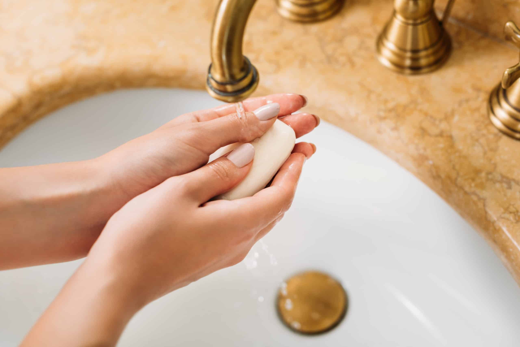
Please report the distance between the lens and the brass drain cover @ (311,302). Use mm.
I'd say 582 mm.
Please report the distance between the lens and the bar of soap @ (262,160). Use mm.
I'd say 517 mm.
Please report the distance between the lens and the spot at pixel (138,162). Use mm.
I'd say 513 mm.
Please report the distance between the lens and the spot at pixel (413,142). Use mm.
I'd say 537 mm.
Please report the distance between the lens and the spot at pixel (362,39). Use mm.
I'd say 609 mm.
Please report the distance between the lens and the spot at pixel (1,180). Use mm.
I'd say 500 mm.
